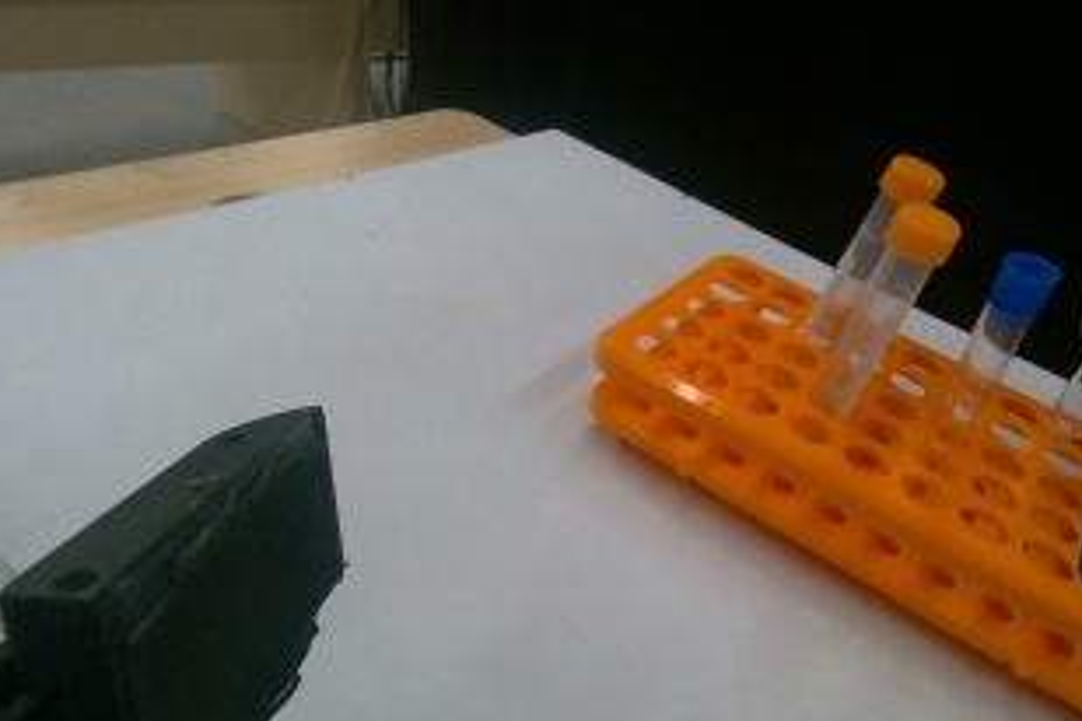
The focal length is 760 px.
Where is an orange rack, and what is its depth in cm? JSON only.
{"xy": [954, 523], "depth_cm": 25.7}
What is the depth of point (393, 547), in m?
0.256
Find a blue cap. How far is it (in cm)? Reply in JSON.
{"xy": [1031, 274], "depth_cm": 23.2}
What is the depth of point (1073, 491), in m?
0.288
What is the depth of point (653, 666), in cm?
24.4
